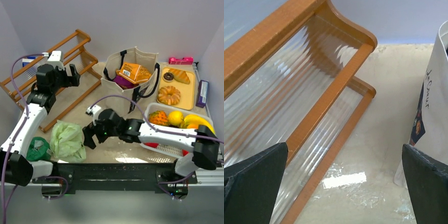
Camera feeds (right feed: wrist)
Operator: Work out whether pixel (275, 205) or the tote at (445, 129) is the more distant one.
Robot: Pixel (275, 205).
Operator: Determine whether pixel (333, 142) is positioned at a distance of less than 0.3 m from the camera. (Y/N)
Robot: N.
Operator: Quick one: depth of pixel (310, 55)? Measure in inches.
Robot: About 19 in.
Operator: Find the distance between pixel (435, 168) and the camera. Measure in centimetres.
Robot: About 9 cm.
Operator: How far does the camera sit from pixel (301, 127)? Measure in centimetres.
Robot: About 28 cm.
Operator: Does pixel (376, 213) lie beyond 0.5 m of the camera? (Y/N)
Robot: N.
